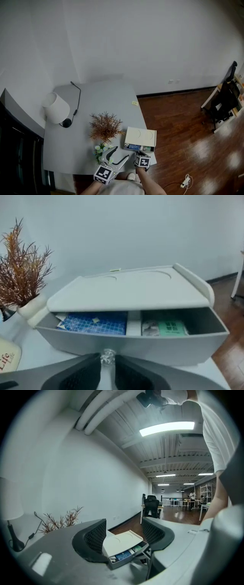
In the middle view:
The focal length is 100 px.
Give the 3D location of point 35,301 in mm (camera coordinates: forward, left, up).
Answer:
(199, 232, -17)

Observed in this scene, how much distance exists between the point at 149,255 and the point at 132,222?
0.383 metres

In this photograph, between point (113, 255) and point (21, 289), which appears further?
point (113, 255)

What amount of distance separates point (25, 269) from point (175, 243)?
4.235 feet

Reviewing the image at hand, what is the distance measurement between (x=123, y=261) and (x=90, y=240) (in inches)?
16.58

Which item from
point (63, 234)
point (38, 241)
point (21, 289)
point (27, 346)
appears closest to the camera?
point (27, 346)

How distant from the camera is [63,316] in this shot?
0.445 ft

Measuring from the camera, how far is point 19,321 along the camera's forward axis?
221mm

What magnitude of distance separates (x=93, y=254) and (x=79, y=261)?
175 millimetres

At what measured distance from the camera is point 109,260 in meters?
1.036

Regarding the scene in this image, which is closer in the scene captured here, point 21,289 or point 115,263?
point 21,289

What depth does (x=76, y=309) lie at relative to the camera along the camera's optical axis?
4.90 inches

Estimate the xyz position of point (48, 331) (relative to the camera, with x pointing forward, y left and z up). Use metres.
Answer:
(0.103, 0.102, -0.053)

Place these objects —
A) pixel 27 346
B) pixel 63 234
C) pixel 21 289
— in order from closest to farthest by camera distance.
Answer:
pixel 27 346
pixel 21 289
pixel 63 234

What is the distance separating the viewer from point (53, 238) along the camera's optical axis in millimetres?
817

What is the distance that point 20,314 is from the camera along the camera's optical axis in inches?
6.60

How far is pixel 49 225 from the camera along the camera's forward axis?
75.1 centimetres

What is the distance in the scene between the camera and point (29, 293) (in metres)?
0.192

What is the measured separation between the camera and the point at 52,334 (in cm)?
10.4

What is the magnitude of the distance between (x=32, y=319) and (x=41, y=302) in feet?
0.186

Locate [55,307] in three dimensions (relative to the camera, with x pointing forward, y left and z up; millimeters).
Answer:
(127, 103, -22)

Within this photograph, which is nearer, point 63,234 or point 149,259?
point 63,234

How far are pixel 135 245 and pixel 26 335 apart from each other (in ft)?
3.609
